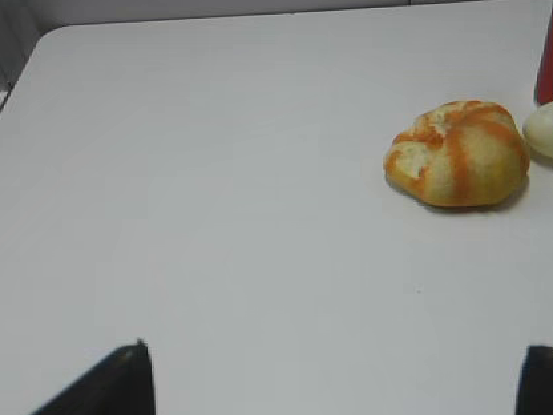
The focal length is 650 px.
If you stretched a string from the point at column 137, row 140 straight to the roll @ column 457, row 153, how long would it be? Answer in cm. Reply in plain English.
Straight line: 27.0 cm.
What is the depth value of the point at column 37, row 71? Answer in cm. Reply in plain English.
Roughly 65.6 cm.
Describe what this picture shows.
A bread-like bun sits on a white surface beside a partly visible white object, with a bit of something red at the right edge and black gripper fingers at the bottom.
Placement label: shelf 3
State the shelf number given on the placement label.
The label gives shelf 3.
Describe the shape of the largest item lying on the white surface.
It is a rounded, slightly lumpy dome.
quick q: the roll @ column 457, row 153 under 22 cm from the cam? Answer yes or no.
No
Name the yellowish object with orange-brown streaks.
It looks like a bread roll, possibly a toy one.
